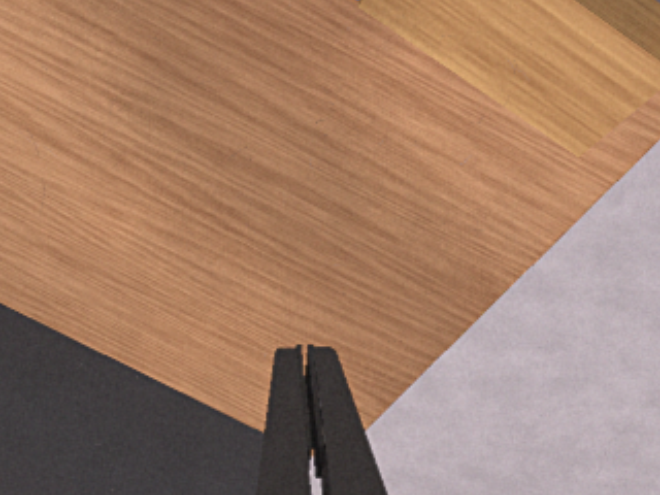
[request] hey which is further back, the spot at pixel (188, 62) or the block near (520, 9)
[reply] the spot at pixel (188, 62)
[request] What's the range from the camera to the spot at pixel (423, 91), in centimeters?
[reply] 48.5 centimeters
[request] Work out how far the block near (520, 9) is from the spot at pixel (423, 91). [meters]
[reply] 0.086 meters
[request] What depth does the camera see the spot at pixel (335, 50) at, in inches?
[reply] 18.8 inches
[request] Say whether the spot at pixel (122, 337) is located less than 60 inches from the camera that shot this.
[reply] yes
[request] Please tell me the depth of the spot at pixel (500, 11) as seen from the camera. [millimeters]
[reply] 407 millimeters
